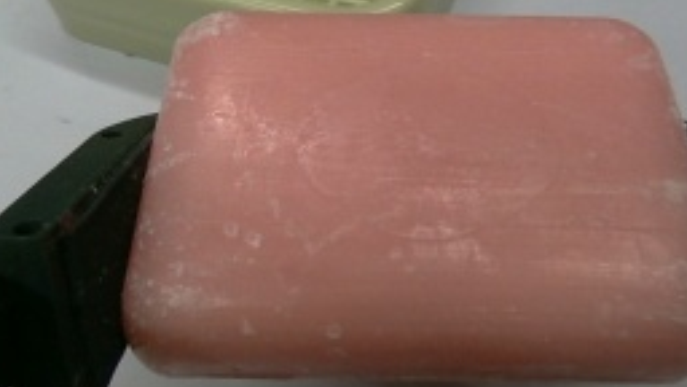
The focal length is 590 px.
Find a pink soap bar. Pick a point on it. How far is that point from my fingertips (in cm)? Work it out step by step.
Where the fingertips would meet: at (407, 160), depth ≈ 11.2 cm
Pink soap bar: at (428, 213), depth ≈ 6.9 cm
Forward = object depth - fingertip depth = 6.9 - 11.2 = -4.3 cm
Right of the fingertips ≈ -0.1 cm
Down from the fingertips ≈ 0.4 cm
Distance = √(forward² + right² + down²) = √((-4.3)² + (-0.1)² + 0.4²) = 4.3 cm
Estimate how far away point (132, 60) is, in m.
0.176
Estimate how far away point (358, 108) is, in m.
0.077
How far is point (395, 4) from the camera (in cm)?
13.8
